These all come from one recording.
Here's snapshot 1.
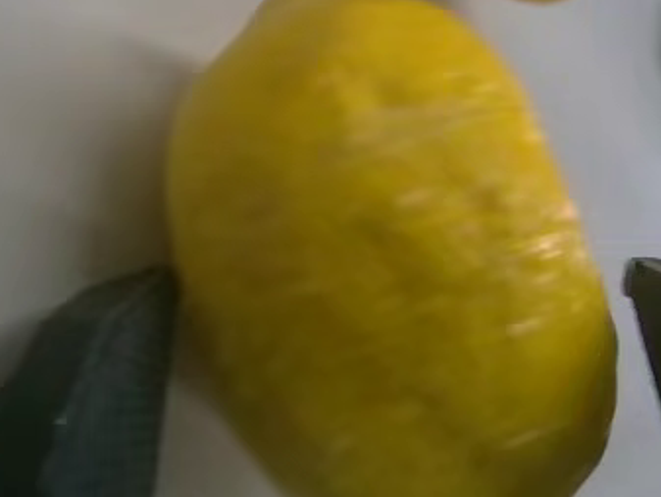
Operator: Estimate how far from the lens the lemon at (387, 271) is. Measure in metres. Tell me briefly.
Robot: Approximately 0.078 m.
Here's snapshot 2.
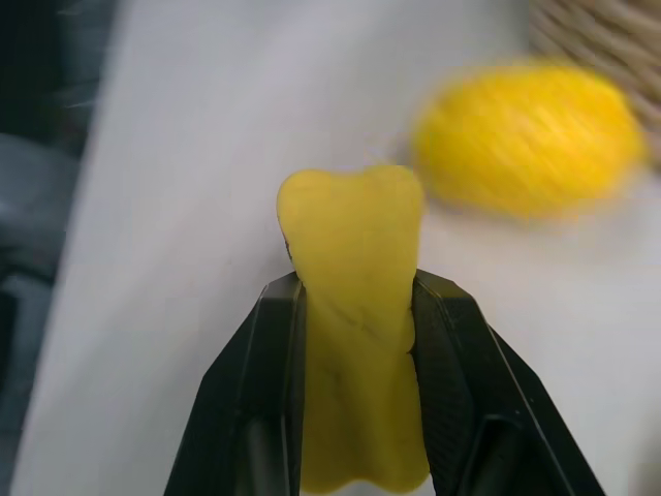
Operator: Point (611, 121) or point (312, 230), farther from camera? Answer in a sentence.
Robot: Point (611, 121) is farther.
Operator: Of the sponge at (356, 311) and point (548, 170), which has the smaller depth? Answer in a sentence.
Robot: It looks like the sponge at (356, 311) is nearer.
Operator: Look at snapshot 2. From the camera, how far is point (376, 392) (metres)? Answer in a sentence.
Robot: It's 0.079 m away.
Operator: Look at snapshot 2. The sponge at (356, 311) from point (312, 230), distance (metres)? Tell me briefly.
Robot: Estimated: 0.021 m.
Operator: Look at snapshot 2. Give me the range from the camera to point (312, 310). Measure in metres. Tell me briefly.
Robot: Roughly 0.083 m.
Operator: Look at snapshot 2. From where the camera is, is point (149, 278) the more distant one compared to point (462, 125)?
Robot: Yes
